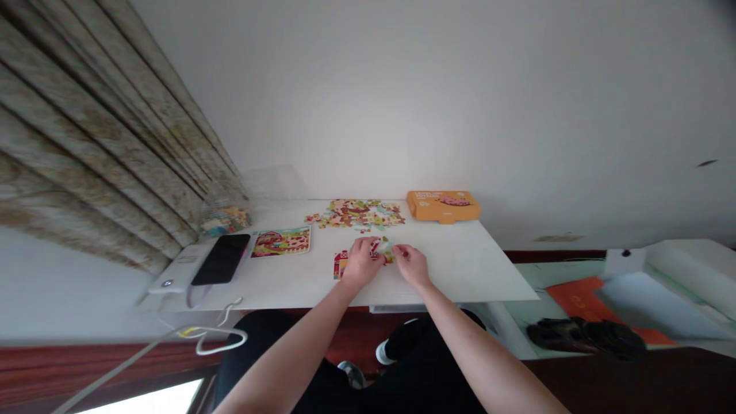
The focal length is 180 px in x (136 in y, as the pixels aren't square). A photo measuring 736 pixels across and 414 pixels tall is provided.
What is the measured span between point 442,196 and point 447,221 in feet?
0.397

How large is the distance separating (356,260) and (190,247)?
479 millimetres

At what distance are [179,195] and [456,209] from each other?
80.0 cm

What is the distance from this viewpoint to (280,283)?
0.435 metres

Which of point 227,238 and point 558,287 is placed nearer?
point 227,238

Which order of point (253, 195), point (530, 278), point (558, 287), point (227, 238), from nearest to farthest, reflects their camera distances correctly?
point (227, 238), point (253, 195), point (558, 287), point (530, 278)

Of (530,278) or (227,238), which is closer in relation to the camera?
(227,238)

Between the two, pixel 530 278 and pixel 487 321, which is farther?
pixel 530 278

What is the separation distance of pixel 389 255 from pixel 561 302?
0.710m

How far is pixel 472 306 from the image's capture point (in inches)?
29.26

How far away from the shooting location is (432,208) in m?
0.610

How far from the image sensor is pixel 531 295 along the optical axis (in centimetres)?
42.9

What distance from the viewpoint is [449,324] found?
0.319 meters

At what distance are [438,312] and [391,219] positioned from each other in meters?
0.353

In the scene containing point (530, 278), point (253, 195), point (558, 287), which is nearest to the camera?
point (253, 195)

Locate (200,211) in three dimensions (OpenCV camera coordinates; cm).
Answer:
(-48.2, 1.6, 52.4)

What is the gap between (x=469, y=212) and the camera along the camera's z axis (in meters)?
0.621

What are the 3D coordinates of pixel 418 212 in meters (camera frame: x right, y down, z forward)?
(0.181, 0.019, 0.609)

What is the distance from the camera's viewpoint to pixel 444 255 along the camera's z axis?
0.514 m

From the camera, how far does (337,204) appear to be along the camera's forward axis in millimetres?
679

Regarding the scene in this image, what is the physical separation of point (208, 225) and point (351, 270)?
47.2 centimetres

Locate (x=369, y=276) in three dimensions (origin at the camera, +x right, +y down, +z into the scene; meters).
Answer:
(0.011, 0.198, 0.390)

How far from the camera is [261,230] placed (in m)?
0.573
